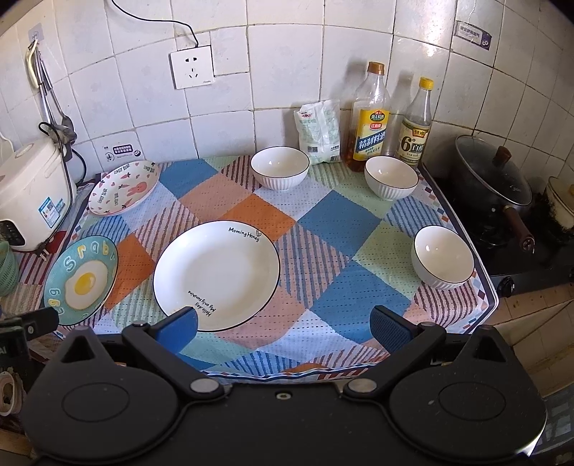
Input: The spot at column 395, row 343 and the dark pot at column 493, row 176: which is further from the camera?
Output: It's the dark pot at column 493, row 176.
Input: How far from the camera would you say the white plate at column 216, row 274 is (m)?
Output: Depth: 0.399 metres.
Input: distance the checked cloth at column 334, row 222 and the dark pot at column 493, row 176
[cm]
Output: They're about 41.3 centimetres apart.
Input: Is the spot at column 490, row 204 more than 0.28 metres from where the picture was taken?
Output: yes
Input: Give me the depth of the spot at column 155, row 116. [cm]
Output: It's about 49.5 centimetres away.
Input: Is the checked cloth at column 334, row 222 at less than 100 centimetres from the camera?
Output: yes
